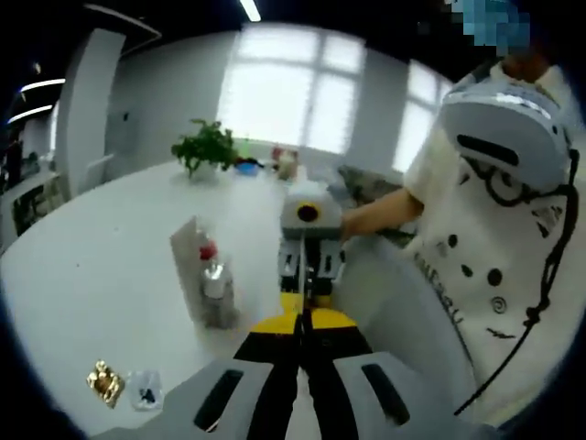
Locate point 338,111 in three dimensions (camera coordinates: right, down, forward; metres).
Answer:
(0.508, -1.358, 2.146)

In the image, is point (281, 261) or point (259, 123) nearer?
point (281, 261)

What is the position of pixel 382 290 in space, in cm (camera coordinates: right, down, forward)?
(14.6, 12.2, 30.1)

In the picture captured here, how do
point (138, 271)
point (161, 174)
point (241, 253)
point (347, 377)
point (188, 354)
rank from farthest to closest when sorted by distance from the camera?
point (161, 174)
point (241, 253)
point (138, 271)
point (188, 354)
point (347, 377)

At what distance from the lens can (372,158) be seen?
237.0 centimetres

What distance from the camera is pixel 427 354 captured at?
0.498ft

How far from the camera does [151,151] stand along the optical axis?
219.8 centimetres

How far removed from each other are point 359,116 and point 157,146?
2.856 m

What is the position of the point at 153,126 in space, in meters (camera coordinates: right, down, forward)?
(-2.128, -1.362, 2.037)

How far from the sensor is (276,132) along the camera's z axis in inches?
89.30

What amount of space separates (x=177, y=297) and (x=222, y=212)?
16.44 inches

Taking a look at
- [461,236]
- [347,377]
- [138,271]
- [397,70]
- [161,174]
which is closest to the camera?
[347,377]

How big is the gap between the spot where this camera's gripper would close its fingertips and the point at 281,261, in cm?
10.9

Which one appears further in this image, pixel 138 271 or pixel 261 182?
pixel 261 182

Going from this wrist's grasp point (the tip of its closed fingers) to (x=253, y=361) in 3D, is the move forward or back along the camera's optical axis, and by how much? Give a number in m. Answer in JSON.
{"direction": "back", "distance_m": 0.068}

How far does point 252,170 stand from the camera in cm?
125.7

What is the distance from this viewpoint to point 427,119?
205.5 cm

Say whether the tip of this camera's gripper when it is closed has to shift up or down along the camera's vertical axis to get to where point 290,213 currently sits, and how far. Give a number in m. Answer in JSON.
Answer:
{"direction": "up", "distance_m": 0.058}

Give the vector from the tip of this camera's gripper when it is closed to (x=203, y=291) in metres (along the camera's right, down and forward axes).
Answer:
(-0.128, 0.050, 0.111)

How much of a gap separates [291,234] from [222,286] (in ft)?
0.398

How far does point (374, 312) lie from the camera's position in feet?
0.945

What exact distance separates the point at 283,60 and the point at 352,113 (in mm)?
1132

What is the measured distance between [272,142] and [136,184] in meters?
1.804

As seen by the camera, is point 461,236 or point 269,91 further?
point 269,91

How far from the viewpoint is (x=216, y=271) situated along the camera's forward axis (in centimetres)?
23.7

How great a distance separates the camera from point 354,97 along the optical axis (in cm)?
205.1

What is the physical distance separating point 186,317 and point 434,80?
3.459 meters
